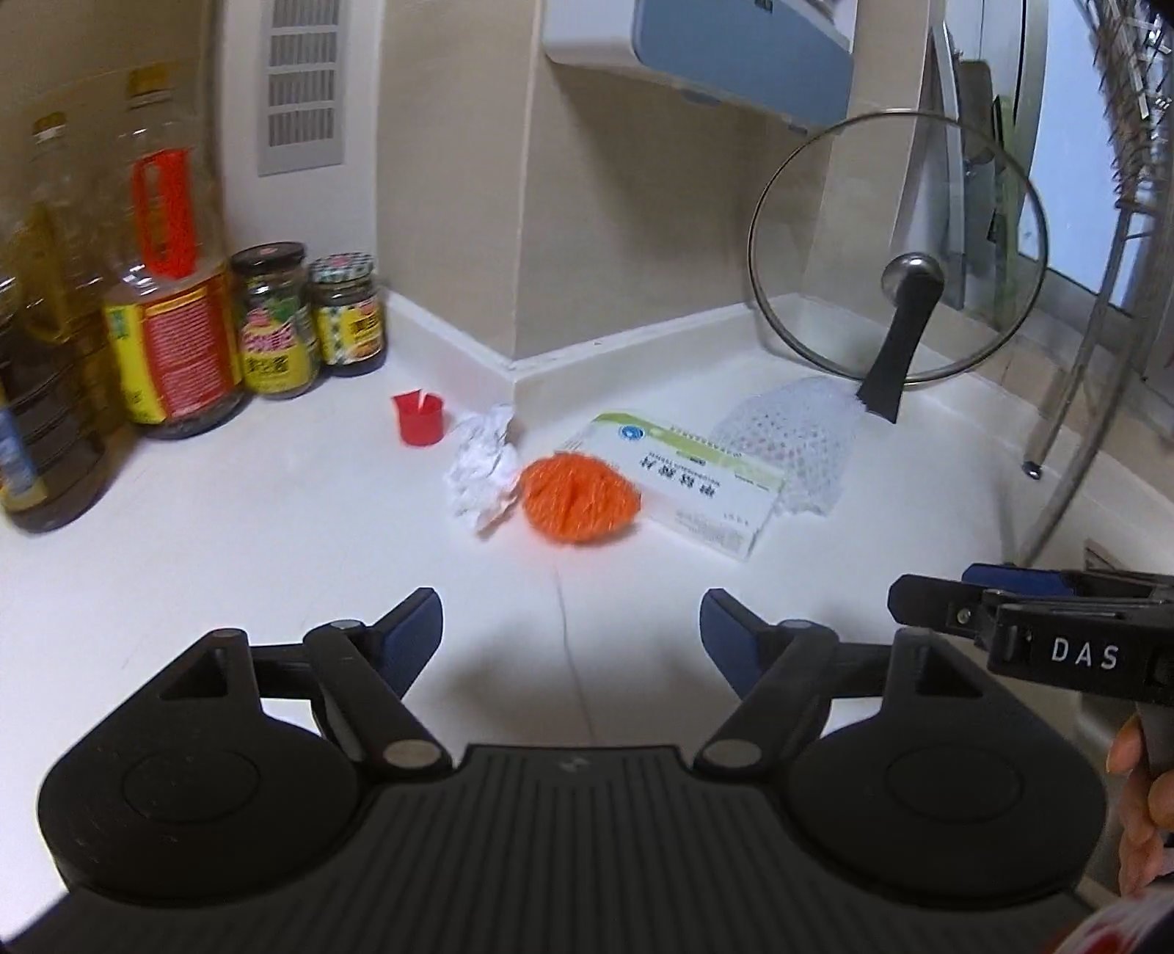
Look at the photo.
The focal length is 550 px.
Jaw opening for the small red cap, in m? 0.035 metres
distance from camera to the crumpled white paper, in m? 0.317 metres
which is nearer, the small red cap or the corner tabletop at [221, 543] the corner tabletop
Estimate the distance that separates the crumpled white paper at [485, 470] and the green-and-white carton at [687, 481]. Use m. 0.123 metres
